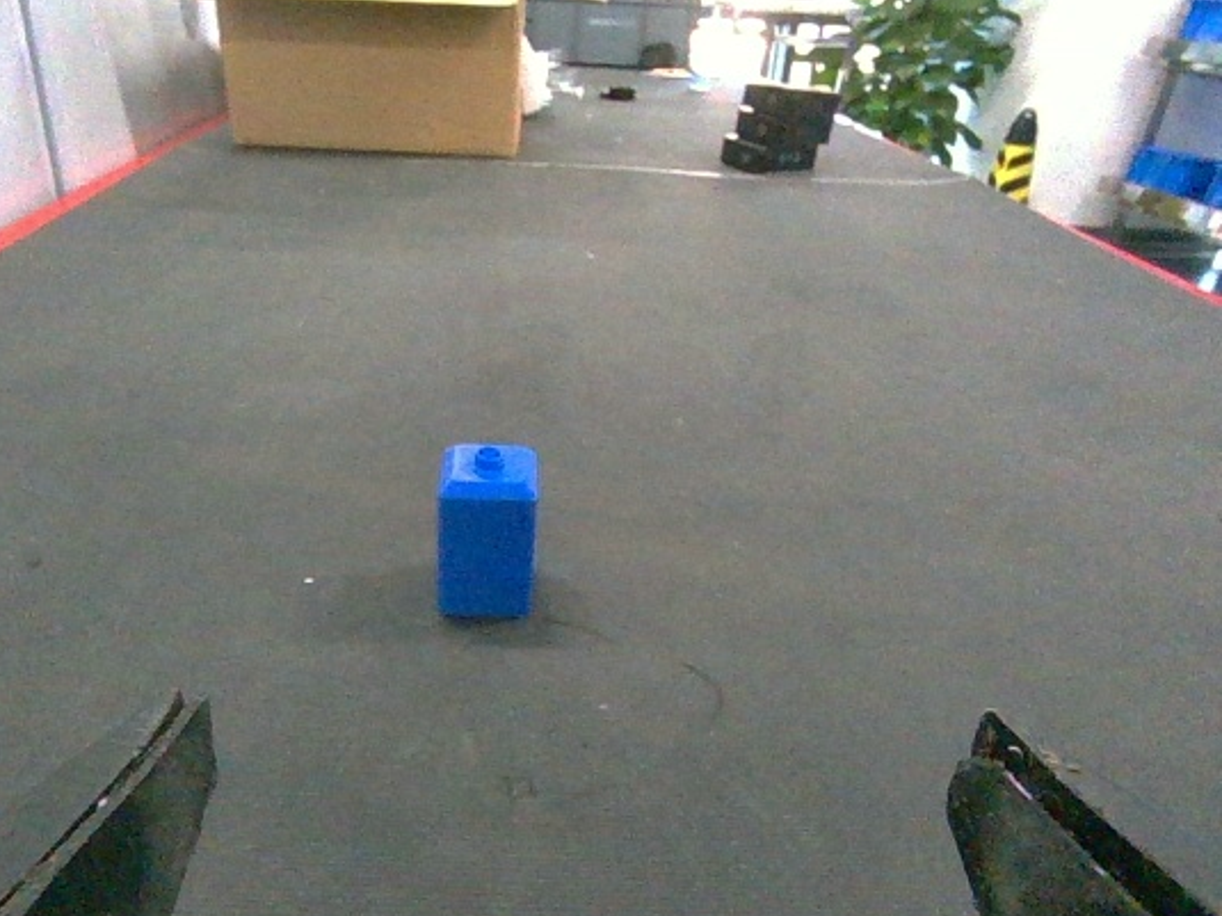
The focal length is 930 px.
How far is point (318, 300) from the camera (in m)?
0.864
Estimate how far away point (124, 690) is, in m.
0.403
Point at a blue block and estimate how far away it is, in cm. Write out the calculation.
Pixel: (487, 480)
Opposite edges: (483, 614), (490, 445)
Span in pixels = √((490 − 483)² + (614 − 445)²) = 169 px
Real span ≈ 8.2 cm
Depth = focal length × real span ÷ span in pixels = 930 × 8.2 ÷ 169 = 45.1 cm
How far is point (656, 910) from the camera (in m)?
0.320
